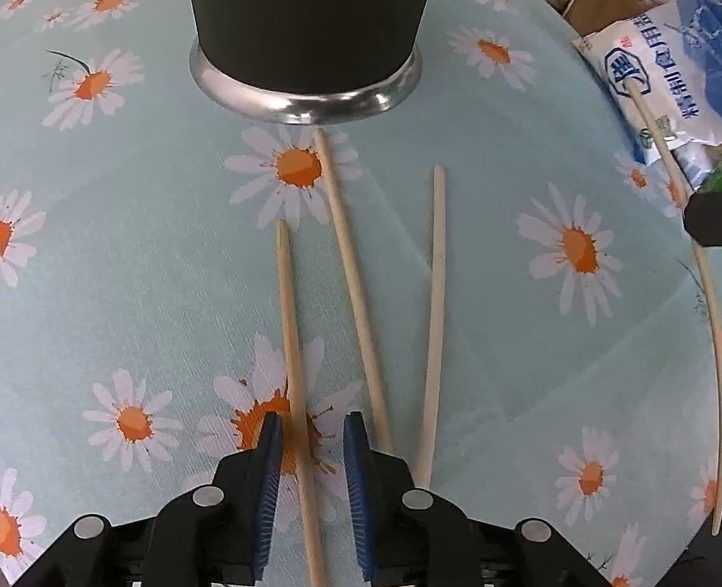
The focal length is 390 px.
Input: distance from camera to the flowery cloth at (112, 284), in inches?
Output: ~5.0 in
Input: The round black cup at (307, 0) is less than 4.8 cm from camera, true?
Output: no
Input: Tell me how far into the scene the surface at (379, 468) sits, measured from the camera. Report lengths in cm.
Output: ~8.8 cm
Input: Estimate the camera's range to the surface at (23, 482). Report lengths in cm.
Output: ~9.7 cm
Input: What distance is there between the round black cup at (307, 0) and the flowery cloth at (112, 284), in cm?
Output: ~12.7 cm
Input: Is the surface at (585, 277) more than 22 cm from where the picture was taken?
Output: no
